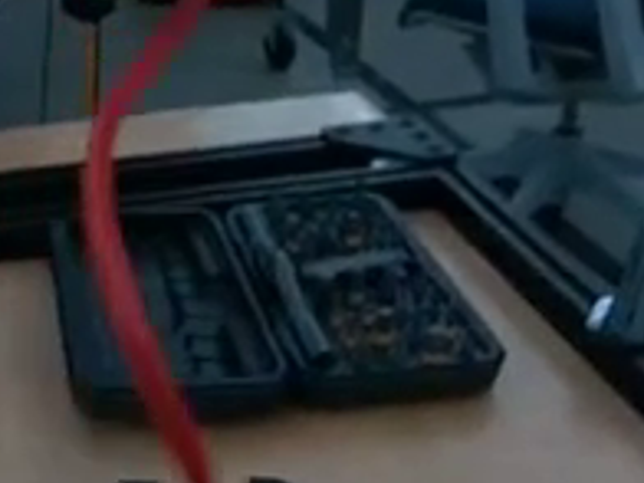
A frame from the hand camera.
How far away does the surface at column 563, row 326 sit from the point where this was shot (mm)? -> 510 millimeters or so.
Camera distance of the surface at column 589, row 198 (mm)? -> 2271 millimeters from the camera.
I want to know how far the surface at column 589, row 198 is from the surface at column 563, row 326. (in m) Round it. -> approx 1.81 meters
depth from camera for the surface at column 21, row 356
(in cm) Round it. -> 47 centimeters.
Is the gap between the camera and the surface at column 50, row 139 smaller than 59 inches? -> Yes
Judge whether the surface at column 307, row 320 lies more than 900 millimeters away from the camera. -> No
